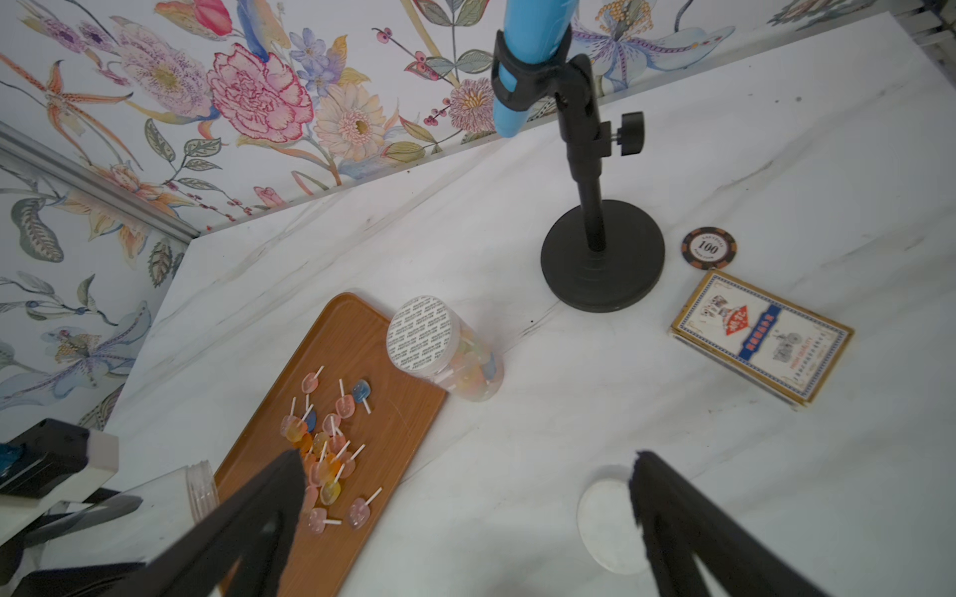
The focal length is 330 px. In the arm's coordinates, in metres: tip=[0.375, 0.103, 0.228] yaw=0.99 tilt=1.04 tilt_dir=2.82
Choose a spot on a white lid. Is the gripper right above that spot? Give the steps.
White lid: at (606, 522)
Going straight down, the gripper lands at: (576, 488)
Gap right in the image: about 0.019 m
Gap up in the image: about -0.020 m
Image right, in the arm's axes = (cos(yaw), sin(yaw)) = (cos(0.99), sin(0.99)) = (0.549, 0.836)
Image up, in the arm's axes = (-sin(yaw), cos(yaw)) = (-0.836, 0.549)
Move = gap right * image right + gap up * image up = 0.019 * (0.549, 0.836) + (-0.020) * (-0.836, 0.549) = (0.027, 0.005) m
Target = tip + move = (0.375, 0.103) + (0.027, 0.005) = (0.402, 0.108) m
Length of the move = sqrt(0.027^2 + 0.005^2) = 0.027 m
Lined up (within 0.02 m)? 0.027 >= 0.02, so no
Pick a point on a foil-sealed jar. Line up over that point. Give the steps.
Foil-sealed jar: at (420, 336)
Going straight down, the gripper lands at: (576, 488)
Gap right in the image: about -0.077 m
Gap up in the image: about 0.086 m
Image right, in the arm's axes = (cos(yaw), sin(yaw)) = (cos(0.99), sin(0.99)) = (0.549, 0.836)
Image up, in the arm's axes = (-sin(yaw), cos(yaw)) = (-0.836, 0.549)
Move = gap right * image right + gap up * image up = -0.077 * (0.549, 0.836) + 0.086 * (-0.836, 0.549) = (-0.114, -0.017) m
Target = tip + move = (0.375, 0.103) + (-0.114, -0.017) = (0.261, 0.086) m
Length of the move = sqrt((-0.114)^2 + (-0.017)^2) = 0.115 m
Lined up to begin with (within 0.02 m)? 0.115 >= 0.02, so no
